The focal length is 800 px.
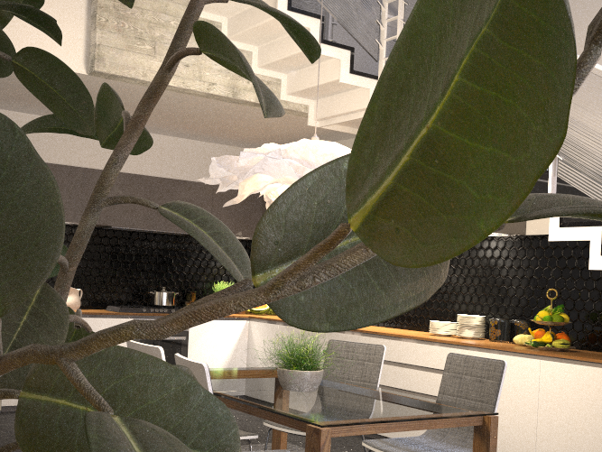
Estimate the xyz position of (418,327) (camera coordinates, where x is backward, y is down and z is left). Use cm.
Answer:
(-700, 90, -103)

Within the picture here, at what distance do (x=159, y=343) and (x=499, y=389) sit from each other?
438 centimetres

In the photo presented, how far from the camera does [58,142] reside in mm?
7795

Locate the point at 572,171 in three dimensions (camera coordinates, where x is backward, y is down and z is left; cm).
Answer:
(-472, -31, -159)

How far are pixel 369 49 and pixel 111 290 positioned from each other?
11.9ft

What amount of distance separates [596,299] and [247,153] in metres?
3.09

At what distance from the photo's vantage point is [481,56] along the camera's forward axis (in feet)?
1.04

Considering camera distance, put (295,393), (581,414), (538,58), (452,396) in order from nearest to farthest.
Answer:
1. (538,58)
2. (295,393)
3. (452,396)
4. (581,414)

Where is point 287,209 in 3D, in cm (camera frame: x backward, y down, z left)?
(-48, -1, 1)

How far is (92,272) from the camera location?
7.92m

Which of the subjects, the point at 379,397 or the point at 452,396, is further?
the point at 452,396

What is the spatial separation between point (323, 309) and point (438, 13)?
0.67 ft

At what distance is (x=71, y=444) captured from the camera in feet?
1.80

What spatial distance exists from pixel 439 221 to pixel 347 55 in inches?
233

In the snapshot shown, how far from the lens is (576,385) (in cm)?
494

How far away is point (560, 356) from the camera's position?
16.6ft

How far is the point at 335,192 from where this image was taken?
0.49 m

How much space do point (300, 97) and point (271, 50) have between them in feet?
1.82

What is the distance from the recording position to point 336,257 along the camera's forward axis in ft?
1.47

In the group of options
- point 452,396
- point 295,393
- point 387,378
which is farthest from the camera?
point 387,378

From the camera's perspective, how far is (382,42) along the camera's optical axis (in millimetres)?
6288

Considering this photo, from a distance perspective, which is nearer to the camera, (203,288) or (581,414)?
(581,414)

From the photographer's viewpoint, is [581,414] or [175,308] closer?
[581,414]
